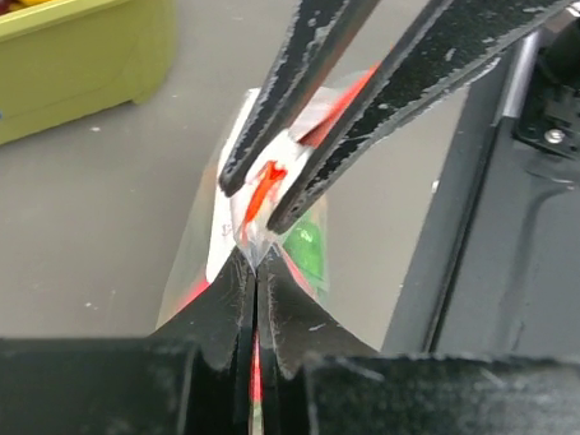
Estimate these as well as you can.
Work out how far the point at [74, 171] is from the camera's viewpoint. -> 41.7 centimeters
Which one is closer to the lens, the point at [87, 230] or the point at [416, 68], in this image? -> the point at [416, 68]
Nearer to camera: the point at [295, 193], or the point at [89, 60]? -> the point at [295, 193]
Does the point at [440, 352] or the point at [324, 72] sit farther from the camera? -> the point at [440, 352]
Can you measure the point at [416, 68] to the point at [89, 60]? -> 31.3 centimeters
